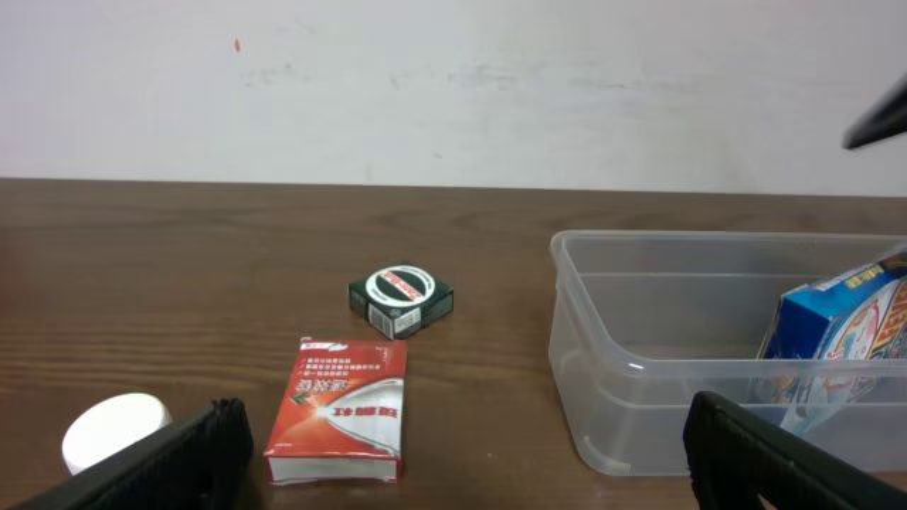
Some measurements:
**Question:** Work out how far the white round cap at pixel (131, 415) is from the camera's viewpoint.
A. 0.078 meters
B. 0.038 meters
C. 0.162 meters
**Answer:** C. 0.162 meters

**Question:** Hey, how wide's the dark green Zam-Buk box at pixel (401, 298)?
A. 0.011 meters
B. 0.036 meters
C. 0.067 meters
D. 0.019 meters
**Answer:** C. 0.067 meters

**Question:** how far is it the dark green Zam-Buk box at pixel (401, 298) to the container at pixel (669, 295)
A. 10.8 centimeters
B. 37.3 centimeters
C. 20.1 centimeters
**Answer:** C. 20.1 centimeters

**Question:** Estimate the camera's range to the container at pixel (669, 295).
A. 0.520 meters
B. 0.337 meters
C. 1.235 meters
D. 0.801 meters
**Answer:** B. 0.337 meters

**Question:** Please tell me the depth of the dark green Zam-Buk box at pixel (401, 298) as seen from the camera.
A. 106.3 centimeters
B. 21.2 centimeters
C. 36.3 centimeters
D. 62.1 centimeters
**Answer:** C. 36.3 centimeters

